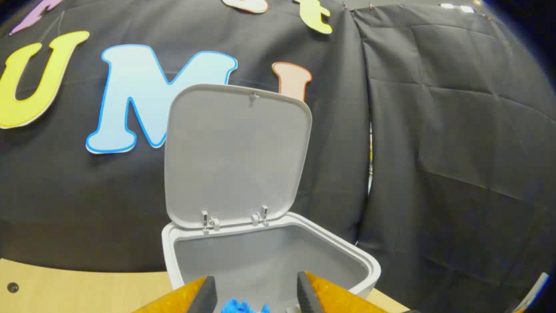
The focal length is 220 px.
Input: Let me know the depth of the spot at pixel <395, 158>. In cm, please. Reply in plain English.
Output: Measured from the camera, the spot at pixel <395, 158> is 86.6cm away.
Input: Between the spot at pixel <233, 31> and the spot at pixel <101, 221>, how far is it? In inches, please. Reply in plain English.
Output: The actual distance between the spot at pixel <101, 221> and the spot at pixel <233, 31> is close to 29.8in.
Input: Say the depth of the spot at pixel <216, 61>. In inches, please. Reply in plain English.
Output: The z-distance from the camera to the spot at pixel <216, 61> is 22.1in.
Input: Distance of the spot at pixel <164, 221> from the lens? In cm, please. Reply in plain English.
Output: From where the picture was taken, the spot at pixel <164, 221> is about 50.4cm away.
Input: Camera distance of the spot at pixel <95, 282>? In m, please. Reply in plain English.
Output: From where the picture was taken, the spot at pixel <95, 282> is about 0.336m away.
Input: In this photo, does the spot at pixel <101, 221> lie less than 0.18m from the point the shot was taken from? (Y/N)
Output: N.
